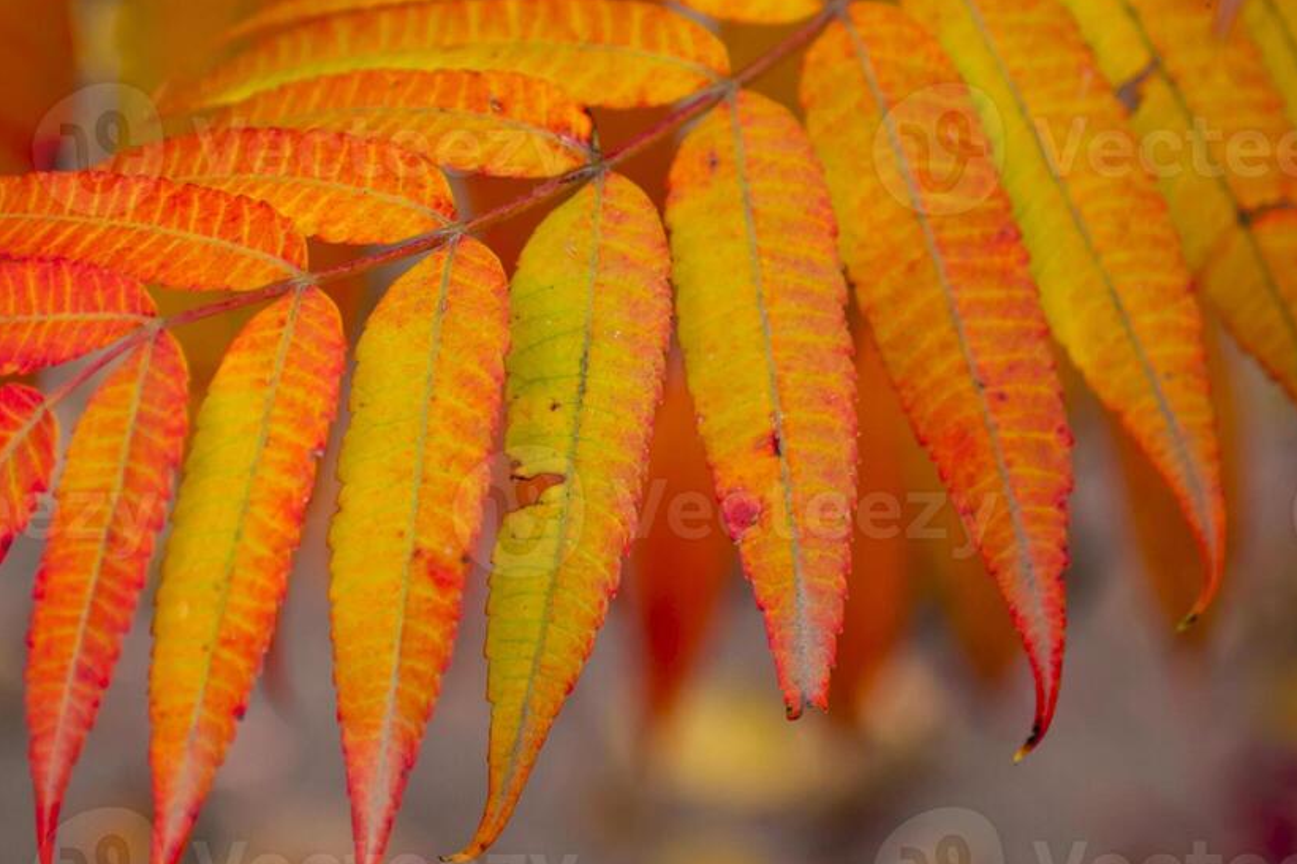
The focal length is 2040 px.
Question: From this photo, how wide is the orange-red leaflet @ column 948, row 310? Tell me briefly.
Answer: Just about 19 mm.

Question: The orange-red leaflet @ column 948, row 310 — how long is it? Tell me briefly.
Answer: My estimate is 87 mm.

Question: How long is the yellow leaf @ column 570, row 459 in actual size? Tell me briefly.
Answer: About 76 mm, I think.

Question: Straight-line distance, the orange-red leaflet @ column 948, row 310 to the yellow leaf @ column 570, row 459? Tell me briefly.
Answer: Looks like 48 mm.

